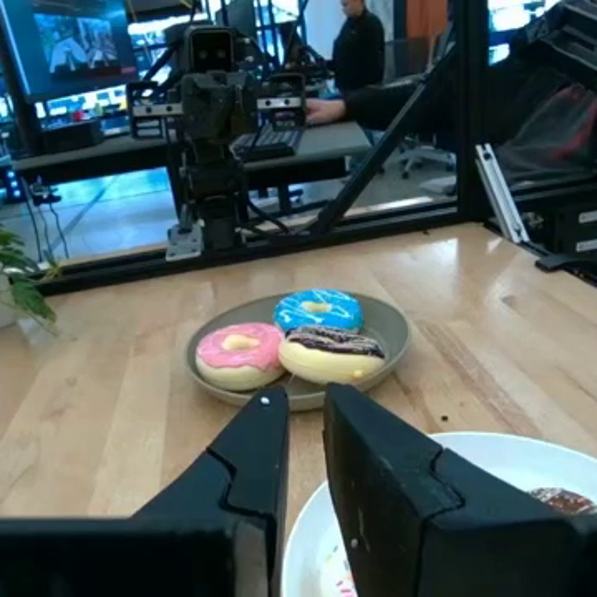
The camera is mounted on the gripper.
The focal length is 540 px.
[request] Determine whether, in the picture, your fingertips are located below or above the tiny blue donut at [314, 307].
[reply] Below.
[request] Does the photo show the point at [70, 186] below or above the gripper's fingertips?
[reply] Above.
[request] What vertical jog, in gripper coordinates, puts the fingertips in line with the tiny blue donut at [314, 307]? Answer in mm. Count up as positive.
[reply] -121
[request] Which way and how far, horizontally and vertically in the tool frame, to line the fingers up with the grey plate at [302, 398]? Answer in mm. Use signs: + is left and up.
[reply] -28, -144
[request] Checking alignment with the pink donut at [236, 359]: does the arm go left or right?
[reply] left
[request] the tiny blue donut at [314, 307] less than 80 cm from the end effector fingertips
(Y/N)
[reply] Y.
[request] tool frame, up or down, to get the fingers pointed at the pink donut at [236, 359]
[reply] down
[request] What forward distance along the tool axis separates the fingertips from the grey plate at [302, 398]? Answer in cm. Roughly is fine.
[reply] 25
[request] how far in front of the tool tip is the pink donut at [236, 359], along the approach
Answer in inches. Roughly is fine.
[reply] 12
